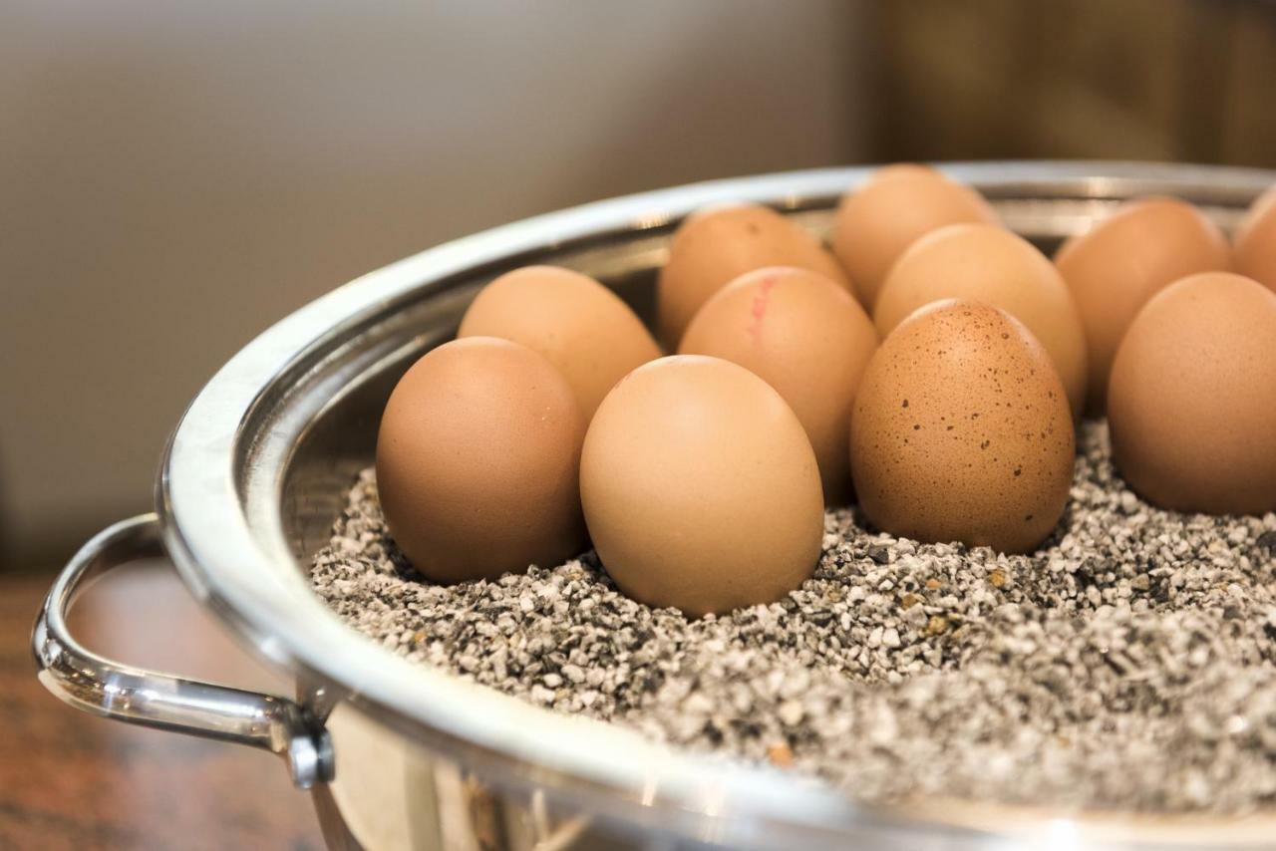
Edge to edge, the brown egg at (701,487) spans 0.044 m.
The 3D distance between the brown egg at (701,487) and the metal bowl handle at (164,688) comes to 0.100 m.
